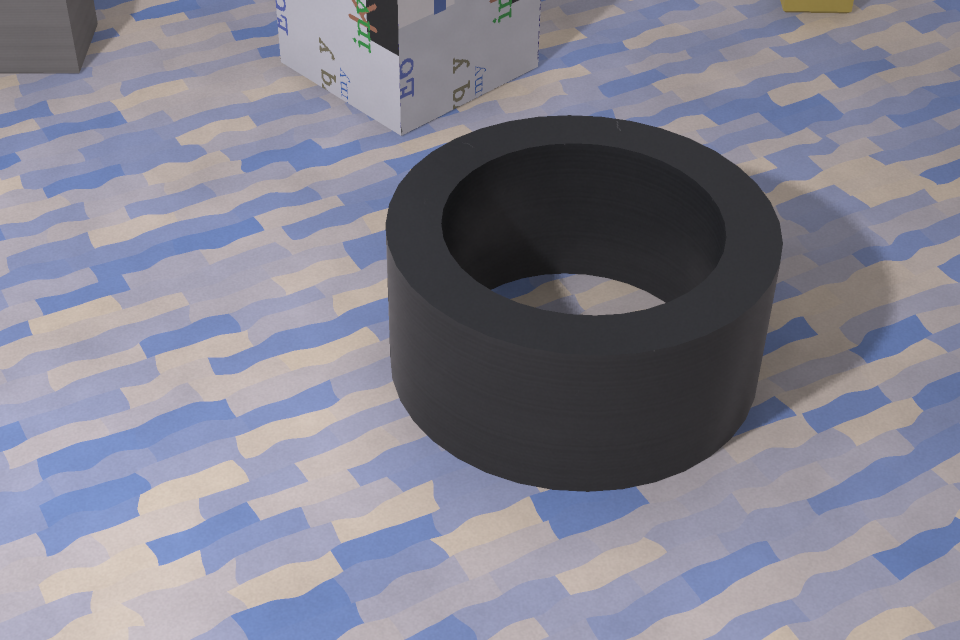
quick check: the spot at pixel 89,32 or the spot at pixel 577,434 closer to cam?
The spot at pixel 577,434
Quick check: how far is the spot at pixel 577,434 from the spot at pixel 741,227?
2.9 inches
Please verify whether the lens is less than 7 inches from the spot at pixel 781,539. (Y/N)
N
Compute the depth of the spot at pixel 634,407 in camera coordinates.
14.3 inches
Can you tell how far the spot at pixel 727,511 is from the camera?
14.8 inches
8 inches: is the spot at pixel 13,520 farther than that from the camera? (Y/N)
Y
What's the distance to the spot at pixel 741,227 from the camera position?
15.3 inches
